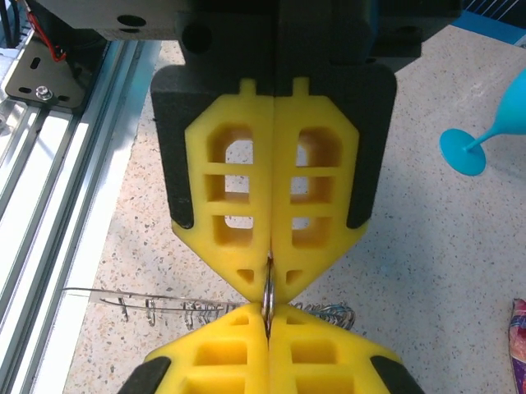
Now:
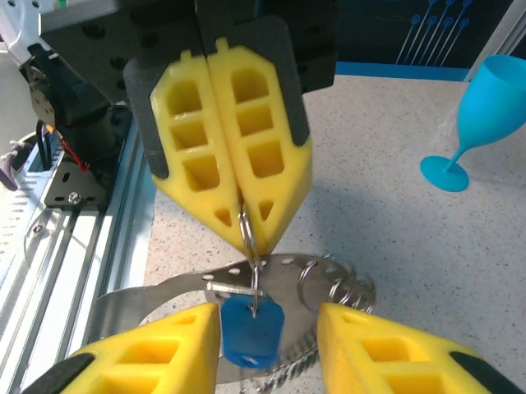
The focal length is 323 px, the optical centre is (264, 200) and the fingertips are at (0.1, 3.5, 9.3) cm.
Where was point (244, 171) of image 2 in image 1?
[282, 237]
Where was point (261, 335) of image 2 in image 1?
out of view
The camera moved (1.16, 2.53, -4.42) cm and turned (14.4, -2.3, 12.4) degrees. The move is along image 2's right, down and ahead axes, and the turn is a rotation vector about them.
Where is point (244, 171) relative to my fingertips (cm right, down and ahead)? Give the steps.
Same point in image 1: (282, 237)
Lens distortion: small
Without the rotation = (282, 237) rotated by (-14.4, 2.3, -12.4) degrees = (314, 317)
Parallax in y = 317 - 171 = 146 px
Pixels from centre = 317 - 200 = 117 px
Depth = (focal length * move down - pixels from centre * move ahead) / parallax = (323 * 2.53 - 117 * (-4.42)) / 146 = (817.19 - (-517.14)) / 146 = 1334.33 / 146 = 9.1 cm
Right of the camera = (x - centre x) * depth / focal length = (244 - 264) * 9.1 / 323 = -0.6 cm
Down from the camera = (y - centre y) * depth / focal length = (171 - 200) * 9.1 / 323 = -0.8 cm
Offset = (right, down, depth) - fingertips = (-0.6, -0.8, 9.1) - (0.1, 3.5, 9.3) = (-0.7, -4.3, -0.2) cm
Would the fingertips close on that exact spot? no
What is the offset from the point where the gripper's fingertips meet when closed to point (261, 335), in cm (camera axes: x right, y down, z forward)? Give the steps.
Same point in image 1: out of view, so can't triangulate
Depth by eye ≈ 10.3 cm
Right of the camera = (x - centre x) * depth / focal length = (261 - 264) * 10.3 / 323 = -0.1 cm
Down from the camera = (y - centre y) * depth / focal length = (335 - 200) * 10.3 / 323 = 4.3 cm
Offset = (right, down, depth) - fingertips = (-0.1, 4.3, 10.3) - (0.1, 3.5, 9.3) = (-0.2, 0.8, 1.0) cm
Would the fingertips close on that exact spot? maybe
